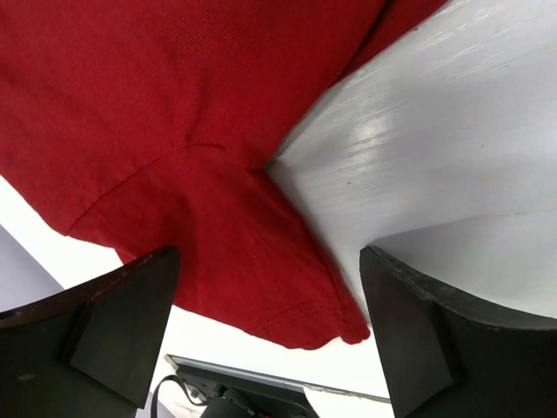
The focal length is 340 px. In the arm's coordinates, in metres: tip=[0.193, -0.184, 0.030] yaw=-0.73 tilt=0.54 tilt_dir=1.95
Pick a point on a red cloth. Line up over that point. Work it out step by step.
Red cloth: at (148, 111)
Where the gripper would land: (282, 232)
Gap right in the picture ≈ -0.071 m
Gap up in the picture ≈ 0.046 m
Picture right, in the arm's axes = (cos(yaw), sin(yaw)) = (cos(-0.73), sin(-0.73)) = (0.745, -0.667)
Picture up, in the arm's axes = (-sin(yaw), cos(yaw)) = (0.667, 0.745)
Move = gap right × picture right + gap up × picture up = -0.071 × (0.745, -0.667) + 0.046 × (0.667, 0.745) = (-0.022, 0.082) m
Target = tip + move = (0.193, -0.184) + (-0.022, 0.082) = (0.171, -0.102) m
Length of the move = √((-0.022)² + 0.082²) = 0.085 m
Lined up before the move (within 0.02 m)? 0.085 ≥ 0.02, so no
